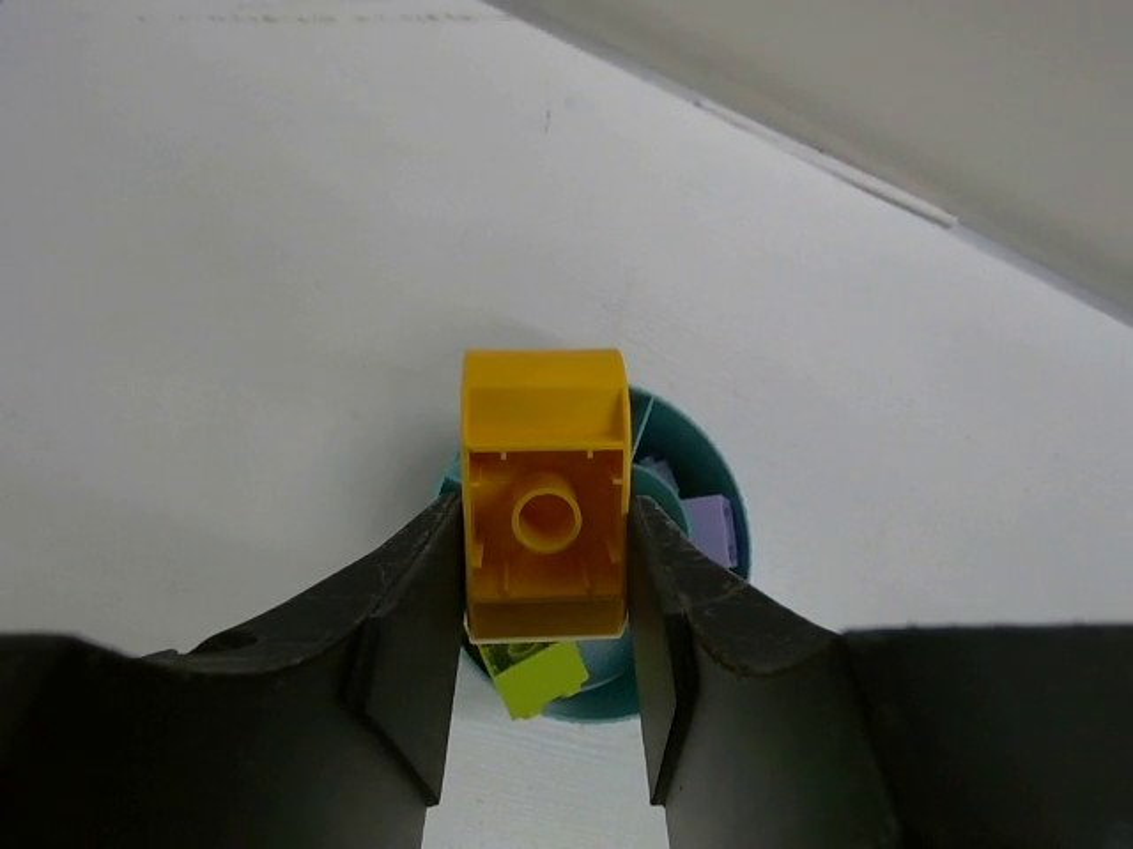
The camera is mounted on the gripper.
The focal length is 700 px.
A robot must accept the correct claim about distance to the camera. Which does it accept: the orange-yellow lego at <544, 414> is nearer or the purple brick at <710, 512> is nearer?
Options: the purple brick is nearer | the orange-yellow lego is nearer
the orange-yellow lego is nearer
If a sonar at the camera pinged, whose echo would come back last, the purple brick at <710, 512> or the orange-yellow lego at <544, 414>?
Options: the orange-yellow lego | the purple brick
the purple brick
